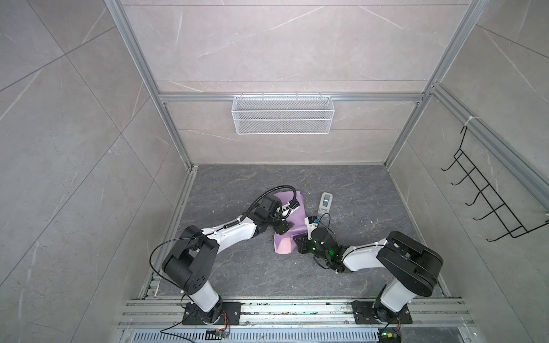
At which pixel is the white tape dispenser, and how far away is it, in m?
(325, 204), 1.009 m
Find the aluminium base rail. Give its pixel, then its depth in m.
(261, 319), 0.741 m
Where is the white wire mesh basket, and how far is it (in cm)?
(315, 117), 90.1 cm
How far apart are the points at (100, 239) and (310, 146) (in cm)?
98.4
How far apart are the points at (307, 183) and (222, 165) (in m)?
0.507
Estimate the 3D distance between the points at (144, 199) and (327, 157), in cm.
94.9
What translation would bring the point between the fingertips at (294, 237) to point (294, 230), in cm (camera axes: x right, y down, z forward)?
-0.1, -3.7, -2.6
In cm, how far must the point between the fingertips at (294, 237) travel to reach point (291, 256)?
8.0
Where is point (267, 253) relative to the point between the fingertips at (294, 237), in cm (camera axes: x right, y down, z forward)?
-11.9, 6.6, -1.0
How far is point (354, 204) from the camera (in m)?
1.059
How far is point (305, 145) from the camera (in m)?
1.165
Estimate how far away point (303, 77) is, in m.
0.878
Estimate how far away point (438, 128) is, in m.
0.876
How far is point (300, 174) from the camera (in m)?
1.186
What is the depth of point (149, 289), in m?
0.826
